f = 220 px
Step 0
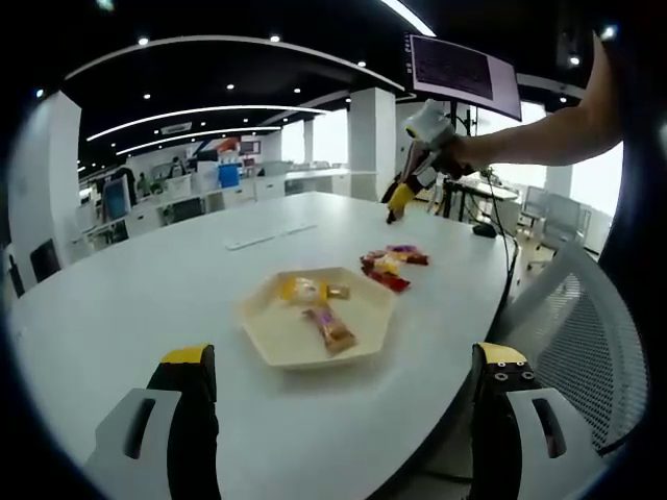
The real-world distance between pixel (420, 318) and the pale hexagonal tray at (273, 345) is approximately 21cm.
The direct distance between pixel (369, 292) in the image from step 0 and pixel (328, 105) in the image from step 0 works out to 632cm.
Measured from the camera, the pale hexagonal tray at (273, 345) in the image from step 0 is 25cm away.
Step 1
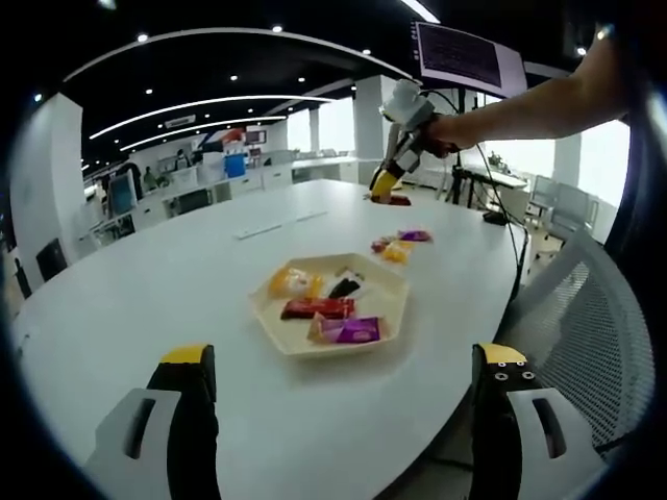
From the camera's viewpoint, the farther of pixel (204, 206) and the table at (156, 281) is pixel (204, 206).
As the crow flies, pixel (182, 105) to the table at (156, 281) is 538cm.
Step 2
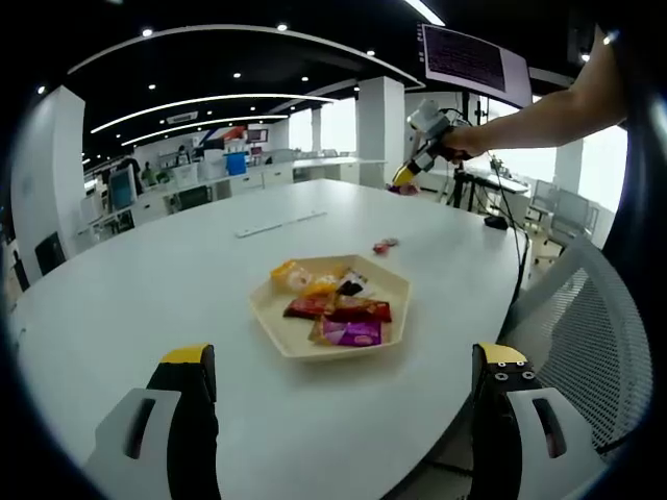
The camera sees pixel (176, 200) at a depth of 238cm.
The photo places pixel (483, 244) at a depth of 49cm.
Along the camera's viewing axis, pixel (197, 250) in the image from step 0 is 54cm out.
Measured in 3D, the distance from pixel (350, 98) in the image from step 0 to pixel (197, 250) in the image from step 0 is 520cm.
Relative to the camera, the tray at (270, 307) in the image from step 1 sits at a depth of 29cm.
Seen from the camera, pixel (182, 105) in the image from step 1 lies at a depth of 310cm.
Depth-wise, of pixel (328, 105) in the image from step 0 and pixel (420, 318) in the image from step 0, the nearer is pixel (420, 318) in the image from step 0.
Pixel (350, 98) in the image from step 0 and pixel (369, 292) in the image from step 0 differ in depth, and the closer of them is pixel (369, 292) in the image from step 0.
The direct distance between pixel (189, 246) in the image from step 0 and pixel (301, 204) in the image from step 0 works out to 59cm.
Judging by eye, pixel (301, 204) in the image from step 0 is 104cm from the camera.
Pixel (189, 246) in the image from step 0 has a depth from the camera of 57cm.
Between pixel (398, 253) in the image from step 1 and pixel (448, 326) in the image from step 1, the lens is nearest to pixel (448, 326) in the image from step 1.
